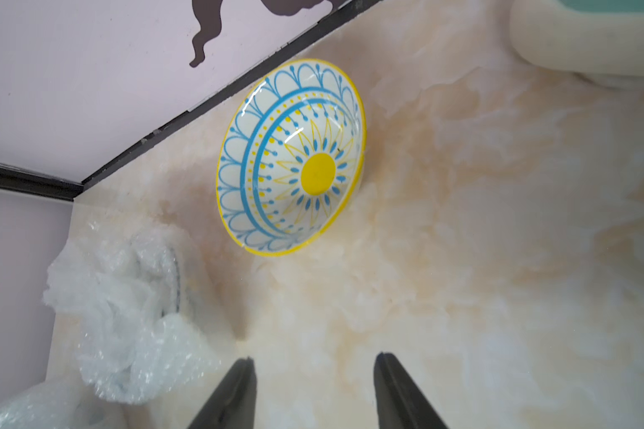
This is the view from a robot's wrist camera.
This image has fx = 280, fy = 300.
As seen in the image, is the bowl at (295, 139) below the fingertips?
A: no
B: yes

A

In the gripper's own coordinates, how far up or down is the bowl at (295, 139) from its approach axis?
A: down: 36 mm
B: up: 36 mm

B

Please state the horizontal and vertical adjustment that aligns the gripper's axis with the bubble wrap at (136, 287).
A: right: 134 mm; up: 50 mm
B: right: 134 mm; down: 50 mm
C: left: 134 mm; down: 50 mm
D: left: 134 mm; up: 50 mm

C

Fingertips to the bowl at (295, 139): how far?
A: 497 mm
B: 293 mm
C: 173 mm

C

